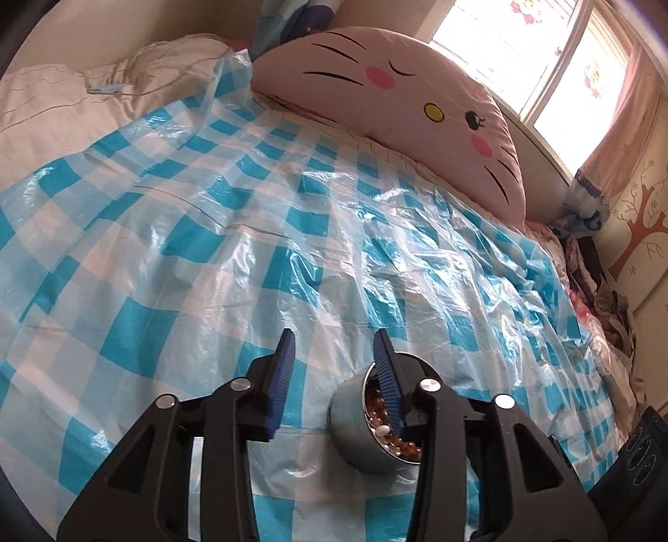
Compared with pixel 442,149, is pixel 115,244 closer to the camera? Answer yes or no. yes
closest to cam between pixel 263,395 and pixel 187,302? pixel 263,395
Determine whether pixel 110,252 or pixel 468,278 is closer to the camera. pixel 110,252
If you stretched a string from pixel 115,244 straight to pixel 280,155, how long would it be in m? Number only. 0.379
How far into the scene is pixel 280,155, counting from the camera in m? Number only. 0.471
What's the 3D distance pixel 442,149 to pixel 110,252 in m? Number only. 0.839
